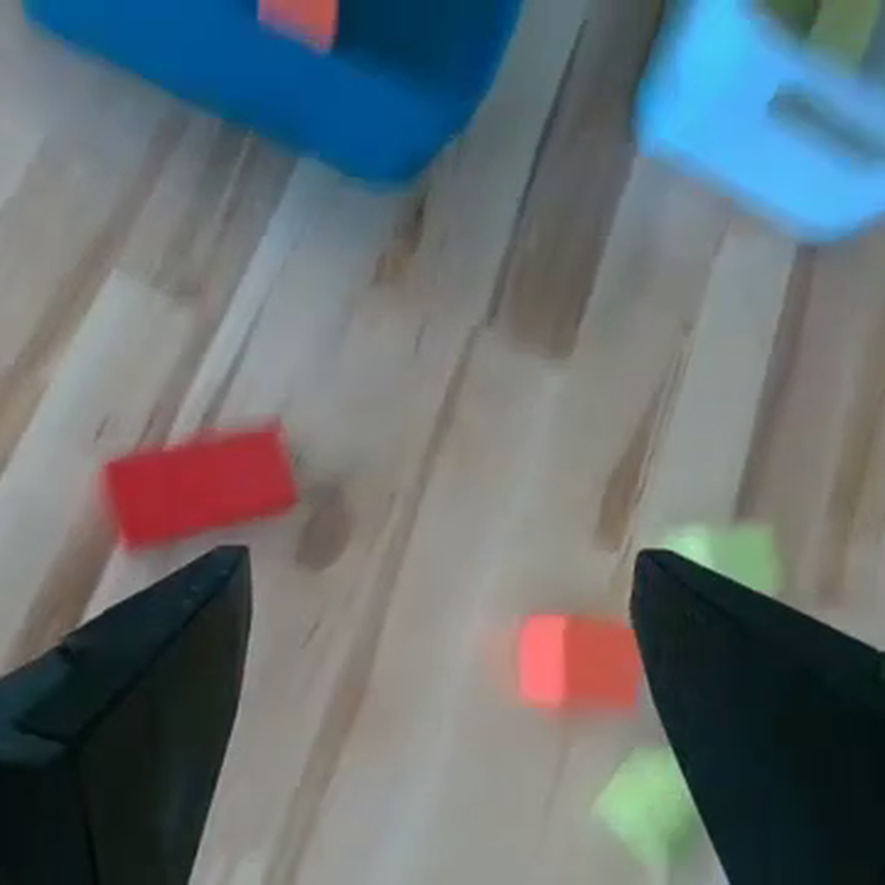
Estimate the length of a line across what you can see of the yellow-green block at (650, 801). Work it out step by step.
Actual size ≈ 3.4 cm
Opposite edges: (619, 770), (690, 841)
Apparent size = sqrt((690 - 619)^2 + (841 - 770)^2) = 100 px
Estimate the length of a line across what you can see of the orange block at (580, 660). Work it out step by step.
Actual size ≈ 2.9 cm
Opposite edges: (580, 618), (580, 706)
Apparent size = 706 - 618 = 88 px
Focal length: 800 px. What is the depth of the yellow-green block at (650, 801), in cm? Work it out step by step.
Depth = focal length * actual size / apparent size = 800 * 3.4 / 100 = 27.2 cm
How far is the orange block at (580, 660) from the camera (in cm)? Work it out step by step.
Depth = focal length * actual size / apparent size = 800 * 2.9 / 88 = 26.4 cm
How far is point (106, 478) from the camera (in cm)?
26.1
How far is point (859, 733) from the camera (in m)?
0.07
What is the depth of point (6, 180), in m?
0.29
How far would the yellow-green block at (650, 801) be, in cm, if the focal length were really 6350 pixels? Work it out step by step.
Depth = focal length * actual size / apparent size = 6350 * 3.4 / 100 = 215.9 cm
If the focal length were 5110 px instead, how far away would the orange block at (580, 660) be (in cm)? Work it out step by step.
Depth = focal length * actual size / apparent size = 5110 * 2.9 / 88 = 168.4 cm
